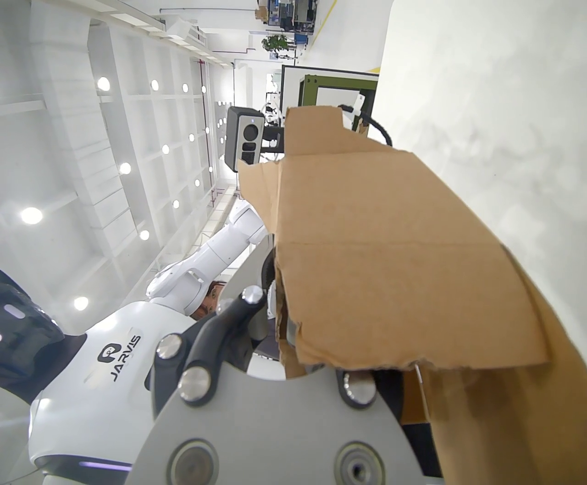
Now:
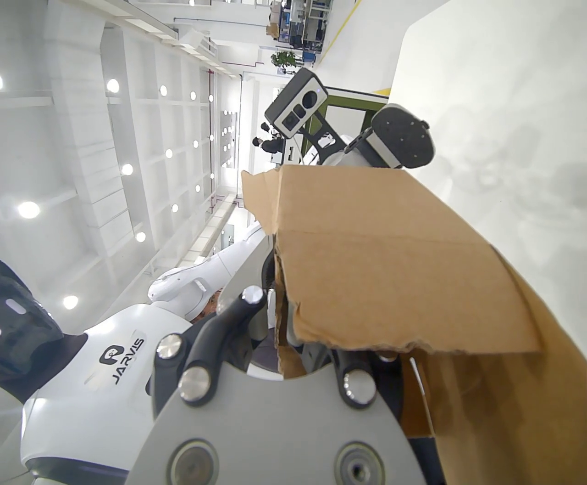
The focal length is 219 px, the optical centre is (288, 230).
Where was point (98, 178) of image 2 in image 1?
[97, 179]
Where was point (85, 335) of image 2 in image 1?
[85, 335]
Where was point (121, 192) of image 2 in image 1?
[121, 191]
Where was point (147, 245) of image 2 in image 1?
[152, 242]
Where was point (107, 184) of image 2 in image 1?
[107, 184]
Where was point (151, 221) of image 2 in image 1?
[153, 218]
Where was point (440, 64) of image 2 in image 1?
[428, 34]
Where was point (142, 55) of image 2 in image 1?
[131, 50]
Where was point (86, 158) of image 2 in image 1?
[84, 159]
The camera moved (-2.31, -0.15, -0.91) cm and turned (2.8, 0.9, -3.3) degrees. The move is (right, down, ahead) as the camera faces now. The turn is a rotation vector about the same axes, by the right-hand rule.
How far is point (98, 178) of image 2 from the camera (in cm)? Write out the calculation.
Match in image 1: (97, 179)
Lens distortion: too large to triangulate
Depth ≈ 387.5 cm
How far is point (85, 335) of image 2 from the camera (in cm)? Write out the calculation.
Match in image 1: (85, 335)
Lens distortion: too large to triangulate
Depth ≈ 36.1 cm
